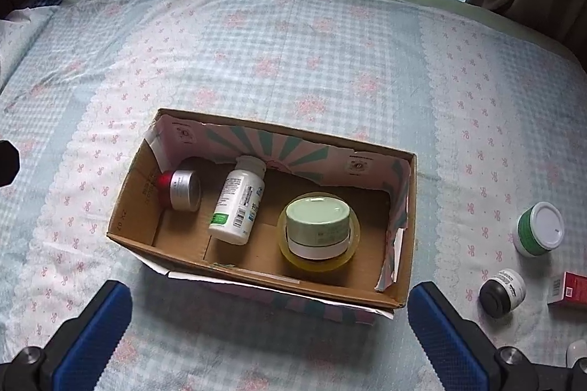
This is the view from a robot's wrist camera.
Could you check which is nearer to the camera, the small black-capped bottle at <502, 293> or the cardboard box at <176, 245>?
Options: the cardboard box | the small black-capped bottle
the small black-capped bottle
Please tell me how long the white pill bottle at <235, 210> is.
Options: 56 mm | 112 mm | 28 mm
112 mm
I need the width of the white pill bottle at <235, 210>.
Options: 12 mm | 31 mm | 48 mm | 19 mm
48 mm
